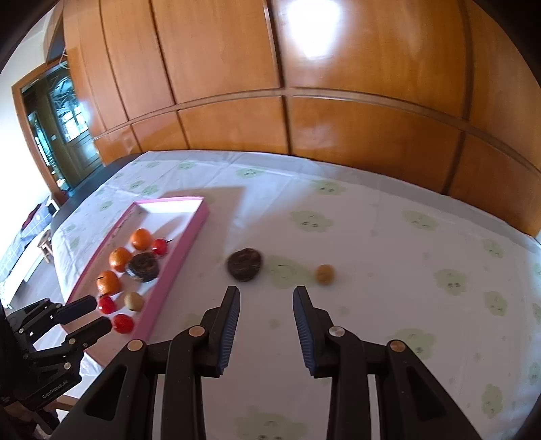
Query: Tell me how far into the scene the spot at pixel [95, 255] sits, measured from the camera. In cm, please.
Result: 28.0 cm.
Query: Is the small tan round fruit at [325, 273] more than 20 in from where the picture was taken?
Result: No.
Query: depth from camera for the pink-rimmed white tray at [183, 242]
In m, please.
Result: 0.277 m.
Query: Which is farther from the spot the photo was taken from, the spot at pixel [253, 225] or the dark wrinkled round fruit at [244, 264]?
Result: The spot at pixel [253, 225].
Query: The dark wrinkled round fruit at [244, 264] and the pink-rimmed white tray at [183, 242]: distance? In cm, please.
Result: 10.2 cm.
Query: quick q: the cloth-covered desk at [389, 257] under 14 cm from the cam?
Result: No.
